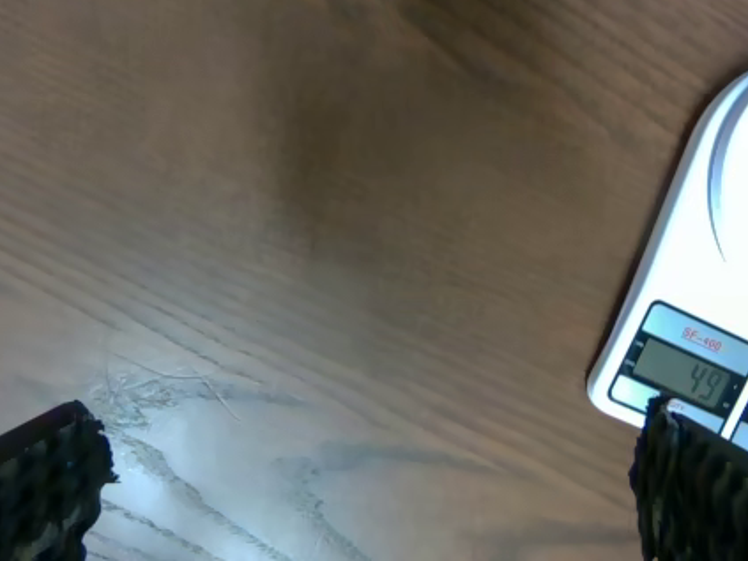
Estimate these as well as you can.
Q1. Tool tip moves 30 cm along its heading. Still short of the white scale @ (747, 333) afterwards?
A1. no

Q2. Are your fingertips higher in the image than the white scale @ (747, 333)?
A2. no

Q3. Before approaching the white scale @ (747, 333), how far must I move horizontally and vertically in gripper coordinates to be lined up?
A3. right by 18.7 cm, down by 9.4 cm

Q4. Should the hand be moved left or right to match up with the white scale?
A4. right

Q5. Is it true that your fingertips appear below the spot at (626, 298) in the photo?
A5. yes

